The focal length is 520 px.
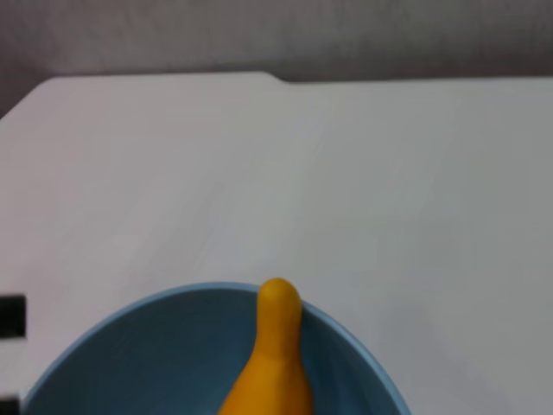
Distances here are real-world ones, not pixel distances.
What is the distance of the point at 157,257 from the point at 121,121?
256 millimetres

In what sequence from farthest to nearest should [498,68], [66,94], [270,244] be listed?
[66,94] > [498,68] > [270,244]

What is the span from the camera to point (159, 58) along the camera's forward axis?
675 millimetres

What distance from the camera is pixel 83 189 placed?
0.555 meters

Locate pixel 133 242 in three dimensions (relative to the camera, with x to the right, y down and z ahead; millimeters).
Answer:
(-133, 30, 469)

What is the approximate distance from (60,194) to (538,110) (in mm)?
468

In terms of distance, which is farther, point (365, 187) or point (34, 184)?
point (34, 184)

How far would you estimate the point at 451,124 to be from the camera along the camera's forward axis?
17.34 inches

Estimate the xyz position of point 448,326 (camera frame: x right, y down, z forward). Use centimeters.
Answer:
(9.9, 7.0, 31.5)

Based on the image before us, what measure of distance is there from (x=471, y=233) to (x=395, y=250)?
51 mm

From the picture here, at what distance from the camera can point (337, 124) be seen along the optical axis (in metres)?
0.492

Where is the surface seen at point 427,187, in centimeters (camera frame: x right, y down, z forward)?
(11.0, -1.6, 40.0)

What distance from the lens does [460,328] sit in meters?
0.313

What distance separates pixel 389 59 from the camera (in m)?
0.544

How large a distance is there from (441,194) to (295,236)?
11.4 cm

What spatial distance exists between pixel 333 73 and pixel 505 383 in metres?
0.396

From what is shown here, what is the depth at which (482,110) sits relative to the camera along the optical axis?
441 millimetres

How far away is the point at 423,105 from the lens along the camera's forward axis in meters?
0.470

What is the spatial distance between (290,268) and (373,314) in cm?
7.6

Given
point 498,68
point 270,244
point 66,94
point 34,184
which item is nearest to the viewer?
point 270,244

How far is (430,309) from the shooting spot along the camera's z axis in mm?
327

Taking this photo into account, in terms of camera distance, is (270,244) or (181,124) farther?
(181,124)

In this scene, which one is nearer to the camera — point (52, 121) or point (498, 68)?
point (498, 68)
